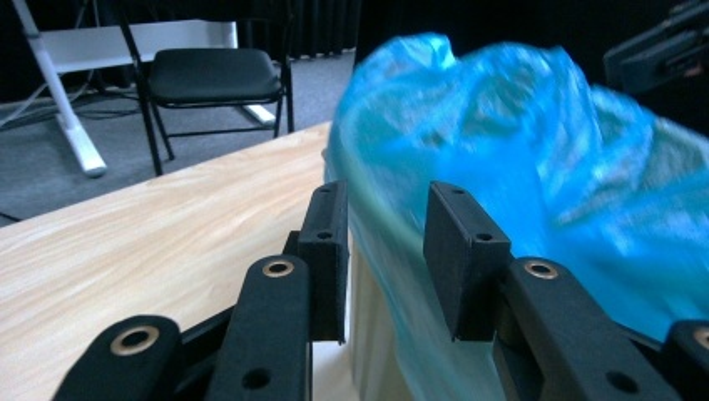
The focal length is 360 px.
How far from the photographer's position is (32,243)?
340 millimetres

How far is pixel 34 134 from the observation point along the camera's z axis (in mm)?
1488

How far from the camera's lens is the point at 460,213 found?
3.36 inches

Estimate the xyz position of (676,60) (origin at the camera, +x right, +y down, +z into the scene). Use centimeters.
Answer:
(20.3, -8.8, 22.7)

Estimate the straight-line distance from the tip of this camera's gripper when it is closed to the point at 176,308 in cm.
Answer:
26.5

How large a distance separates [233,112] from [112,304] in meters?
1.58

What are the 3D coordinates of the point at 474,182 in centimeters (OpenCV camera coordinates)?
(5.4, -0.8, 16.4)

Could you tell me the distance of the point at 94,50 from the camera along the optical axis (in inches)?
56.28

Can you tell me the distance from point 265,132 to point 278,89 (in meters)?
0.62

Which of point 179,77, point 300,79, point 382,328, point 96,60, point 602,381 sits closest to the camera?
point 602,381

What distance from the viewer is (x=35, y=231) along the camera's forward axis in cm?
35.1

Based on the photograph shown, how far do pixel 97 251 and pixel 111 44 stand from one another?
4.922 feet

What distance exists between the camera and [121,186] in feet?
4.30

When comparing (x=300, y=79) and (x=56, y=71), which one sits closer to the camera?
(x=56, y=71)

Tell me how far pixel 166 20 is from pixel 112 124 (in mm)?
518

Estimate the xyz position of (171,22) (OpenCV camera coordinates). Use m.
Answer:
(-0.798, -0.778, 1.570)

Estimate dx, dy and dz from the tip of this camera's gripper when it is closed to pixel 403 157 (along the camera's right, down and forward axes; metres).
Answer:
(0.013, -0.027, 0.049)

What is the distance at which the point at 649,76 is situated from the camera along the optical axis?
0.23 metres

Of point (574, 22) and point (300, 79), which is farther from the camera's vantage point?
point (300, 79)

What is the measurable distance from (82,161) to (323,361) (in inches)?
57.79

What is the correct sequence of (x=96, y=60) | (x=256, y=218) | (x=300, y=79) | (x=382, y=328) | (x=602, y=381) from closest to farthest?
1. (x=602, y=381)
2. (x=382, y=328)
3. (x=256, y=218)
4. (x=96, y=60)
5. (x=300, y=79)

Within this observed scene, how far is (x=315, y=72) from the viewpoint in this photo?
2333 mm

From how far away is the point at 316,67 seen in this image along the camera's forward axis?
7.881ft

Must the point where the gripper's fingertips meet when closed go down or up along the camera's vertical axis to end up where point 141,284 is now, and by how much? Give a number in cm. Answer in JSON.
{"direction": "down", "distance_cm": 6.7}

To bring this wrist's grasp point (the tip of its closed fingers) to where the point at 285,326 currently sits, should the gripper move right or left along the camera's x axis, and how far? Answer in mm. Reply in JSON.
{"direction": "left", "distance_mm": 20}

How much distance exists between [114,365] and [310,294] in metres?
0.03

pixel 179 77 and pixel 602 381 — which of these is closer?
pixel 602 381
